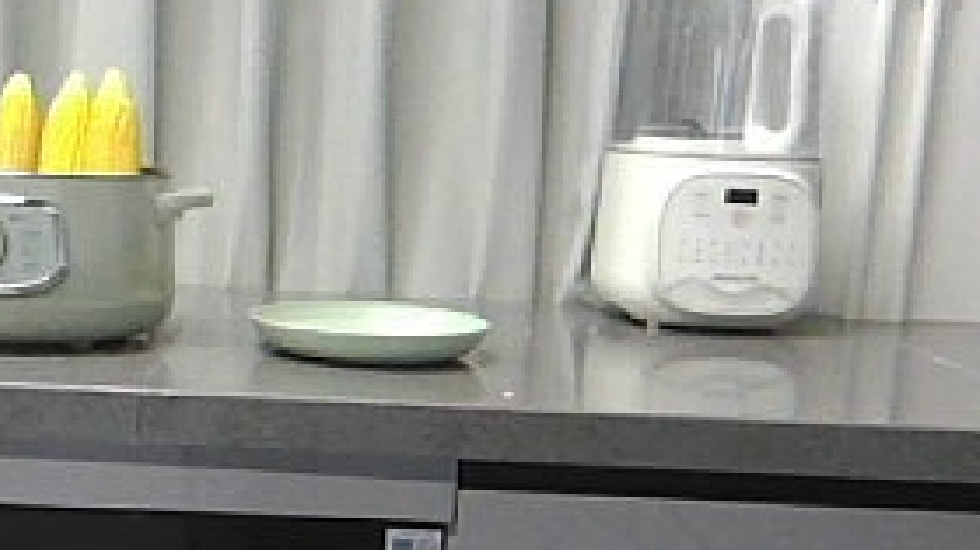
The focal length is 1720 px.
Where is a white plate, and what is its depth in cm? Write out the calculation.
Location: (425, 341)
Edges: (260, 332), (484, 332)
Size in pixels = 484 - 260 = 224 px
Physical size ~ 17.9 cm
Distance from the camera = focal length * physical size / size in pixels = 1720 * 17.9 / 224 = 137.4 cm
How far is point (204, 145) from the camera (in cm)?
181.1
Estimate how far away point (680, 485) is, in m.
1.232
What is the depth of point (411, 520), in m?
1.239
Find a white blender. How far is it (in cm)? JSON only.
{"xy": [705, 225], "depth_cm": 161.0}
